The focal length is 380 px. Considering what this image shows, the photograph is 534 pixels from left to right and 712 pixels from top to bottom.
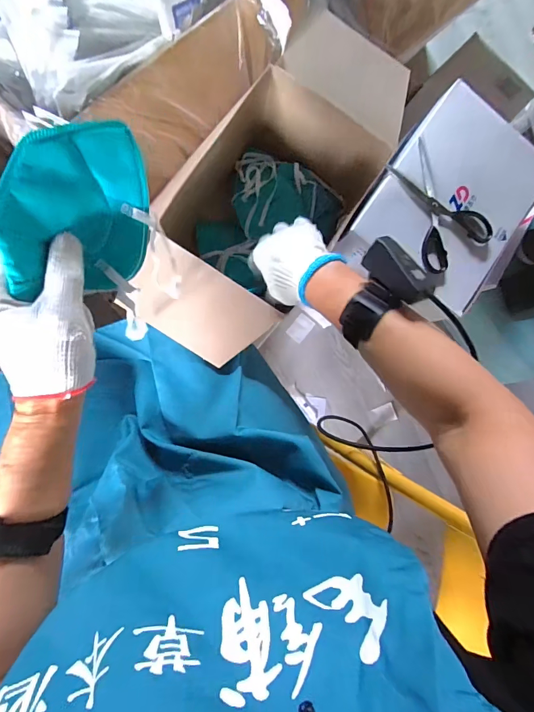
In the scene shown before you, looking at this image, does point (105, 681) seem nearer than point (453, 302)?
Yes

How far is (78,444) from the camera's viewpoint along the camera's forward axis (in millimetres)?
486

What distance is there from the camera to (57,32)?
0.404 metres

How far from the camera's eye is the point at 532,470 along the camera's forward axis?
25.6 centimetres

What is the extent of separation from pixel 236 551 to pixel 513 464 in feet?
0.660

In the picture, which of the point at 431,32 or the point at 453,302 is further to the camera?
the point at 431,32

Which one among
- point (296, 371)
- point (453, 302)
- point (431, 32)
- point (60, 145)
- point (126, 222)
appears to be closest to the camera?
point (60, 145)

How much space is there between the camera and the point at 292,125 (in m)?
0.565

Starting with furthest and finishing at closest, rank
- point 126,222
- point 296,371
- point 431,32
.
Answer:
point 296,371
point 431,32
point 126,222

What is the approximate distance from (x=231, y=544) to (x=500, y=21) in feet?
4.957

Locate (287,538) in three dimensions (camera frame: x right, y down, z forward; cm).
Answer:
(1.5, 12.9, 27.1)

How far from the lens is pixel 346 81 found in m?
0.515

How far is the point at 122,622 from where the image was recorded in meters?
0.209

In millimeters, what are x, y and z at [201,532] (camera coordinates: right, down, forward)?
(-52, 142, 308)

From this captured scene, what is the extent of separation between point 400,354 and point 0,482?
0.336 metres

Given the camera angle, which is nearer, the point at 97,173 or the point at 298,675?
the point at 298,675

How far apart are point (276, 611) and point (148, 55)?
56.0 centimetres

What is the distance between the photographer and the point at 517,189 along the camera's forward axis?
0.526m

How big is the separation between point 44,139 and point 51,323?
0.379ft

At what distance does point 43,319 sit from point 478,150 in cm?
56.3

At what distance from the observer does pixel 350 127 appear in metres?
0.531

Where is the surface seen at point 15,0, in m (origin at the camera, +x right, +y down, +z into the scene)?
(-0.255, -0.361, 0.389)

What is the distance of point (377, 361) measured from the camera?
1.219 ft
